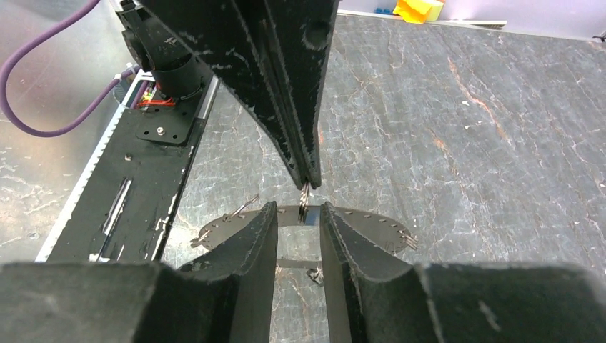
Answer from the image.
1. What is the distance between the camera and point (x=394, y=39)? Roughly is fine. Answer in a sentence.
The distance from the camera to point (x=394, y=39) is 21 in.
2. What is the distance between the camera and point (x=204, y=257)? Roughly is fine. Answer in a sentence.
The distance from the camera to point (x=204, y=257) is 3 in.
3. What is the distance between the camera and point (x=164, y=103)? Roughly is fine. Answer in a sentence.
The distance from the camera to point (x=164, y=103) is 17 in.
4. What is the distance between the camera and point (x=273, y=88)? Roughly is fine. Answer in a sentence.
The distance from the camera to point (x=273, y=88) is 4 in.
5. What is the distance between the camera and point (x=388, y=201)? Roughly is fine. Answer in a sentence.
The distance from the camera to point (x=388, y=201) is 15 in.
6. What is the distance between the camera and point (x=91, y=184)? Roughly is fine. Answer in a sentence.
The distance from the camera to point (x=91, y=184) is 15 in.
